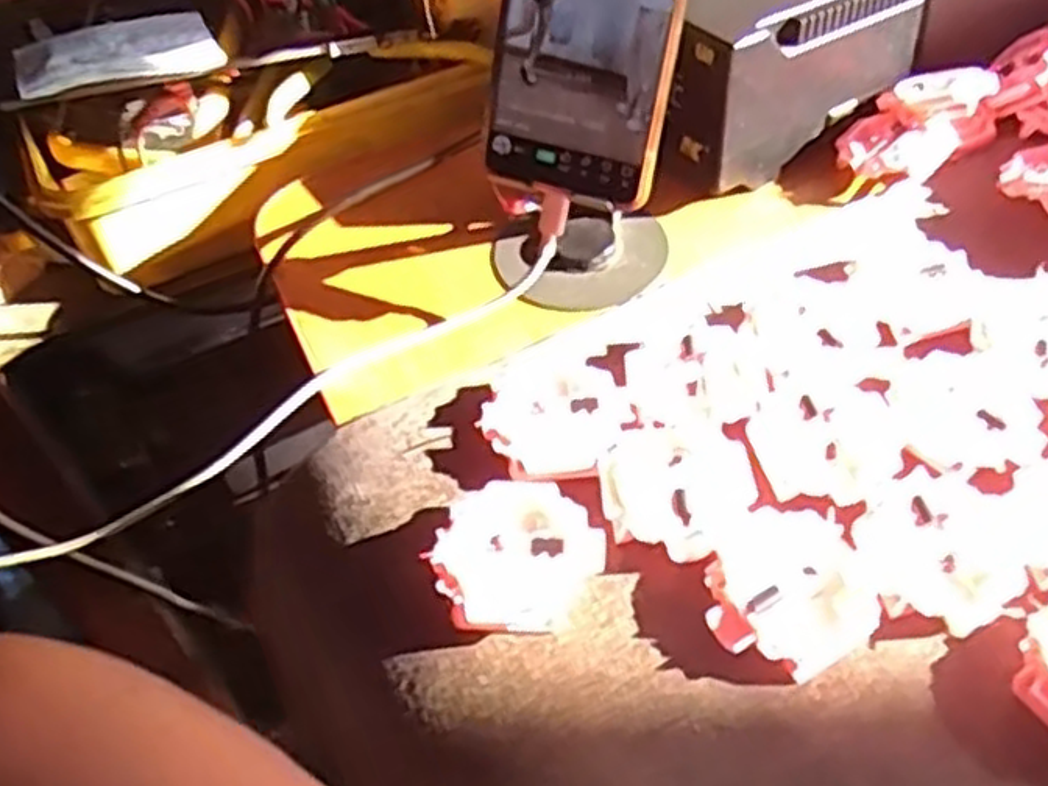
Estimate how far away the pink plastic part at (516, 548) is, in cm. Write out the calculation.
Endpoints: (424, 556), (607, 556)
Actual span ≈ 6.3 cm
Span in pixels = 607 - 424 = 183 px
Focal length ≈ 1000 px
Depth = focal length × actual span / span in pixels = 1000 × 6.3 / 183 = 34.4 cm
